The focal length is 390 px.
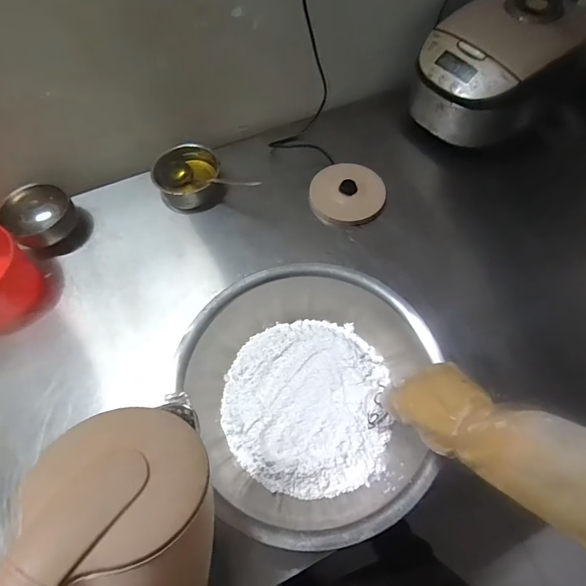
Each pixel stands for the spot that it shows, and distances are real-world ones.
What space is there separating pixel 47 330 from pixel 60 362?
0.078 m

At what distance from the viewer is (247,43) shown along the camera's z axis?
768 millimetres

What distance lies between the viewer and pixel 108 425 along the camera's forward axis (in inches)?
13.59

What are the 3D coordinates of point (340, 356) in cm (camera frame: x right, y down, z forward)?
(7.5, 10.0, 61.1)

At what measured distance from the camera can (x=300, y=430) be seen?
565mm

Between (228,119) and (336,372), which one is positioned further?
(228,119)

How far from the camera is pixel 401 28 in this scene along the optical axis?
829 millimetres

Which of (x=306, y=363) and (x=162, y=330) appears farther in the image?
(x=162, y=330)

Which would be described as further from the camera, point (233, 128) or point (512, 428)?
point (233, 128)

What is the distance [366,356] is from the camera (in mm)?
614

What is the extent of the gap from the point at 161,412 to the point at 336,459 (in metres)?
0.280

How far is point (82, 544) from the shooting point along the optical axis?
26.3 cm

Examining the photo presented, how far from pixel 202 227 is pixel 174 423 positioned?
0.515 meters

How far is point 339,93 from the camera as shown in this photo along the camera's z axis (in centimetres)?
85.8

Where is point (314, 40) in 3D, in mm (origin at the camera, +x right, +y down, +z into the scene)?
(41, -481, 728)

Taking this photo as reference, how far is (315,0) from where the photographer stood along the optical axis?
2.257ft

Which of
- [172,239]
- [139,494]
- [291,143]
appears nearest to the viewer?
[139,494]

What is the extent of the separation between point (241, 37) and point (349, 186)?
1.191 feet

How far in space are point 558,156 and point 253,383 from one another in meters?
1.324

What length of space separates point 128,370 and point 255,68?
650 mm

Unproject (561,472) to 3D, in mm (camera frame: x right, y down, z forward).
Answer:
(232, 154, 337)

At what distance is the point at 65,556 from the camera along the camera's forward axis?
256 millimetres

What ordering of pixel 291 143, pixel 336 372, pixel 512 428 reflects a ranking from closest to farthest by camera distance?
pixel 512 428 < pixel 336 372 < pixel 291 143
